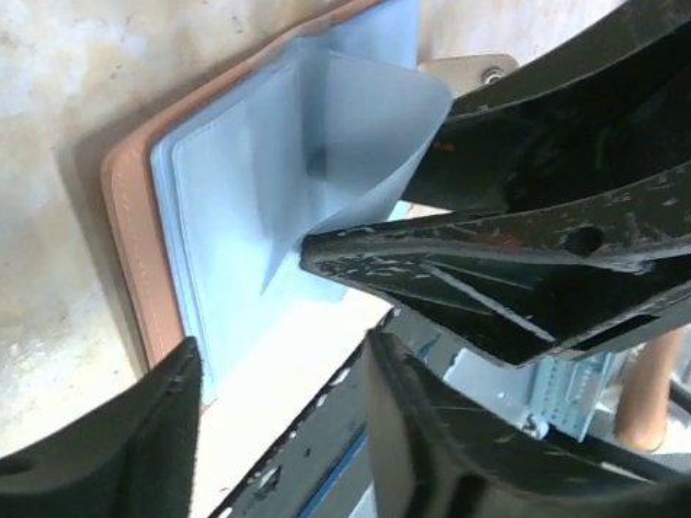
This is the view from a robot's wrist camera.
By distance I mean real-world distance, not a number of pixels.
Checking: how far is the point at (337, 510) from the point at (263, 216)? Around 0.224 meters
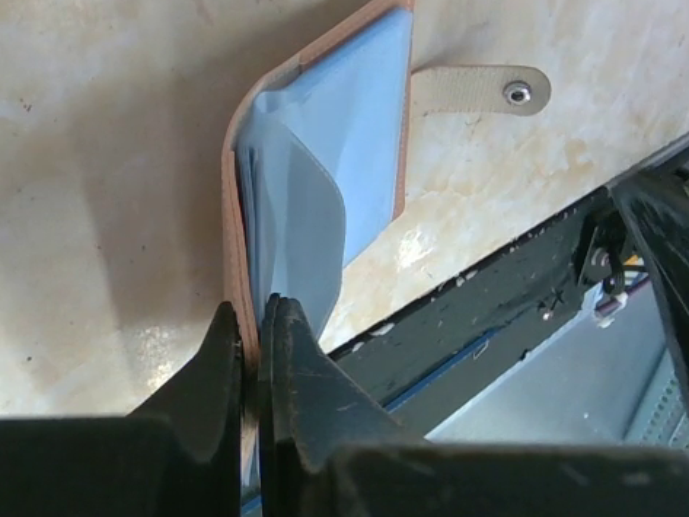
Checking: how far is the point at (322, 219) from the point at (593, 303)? Around 0.411 meters
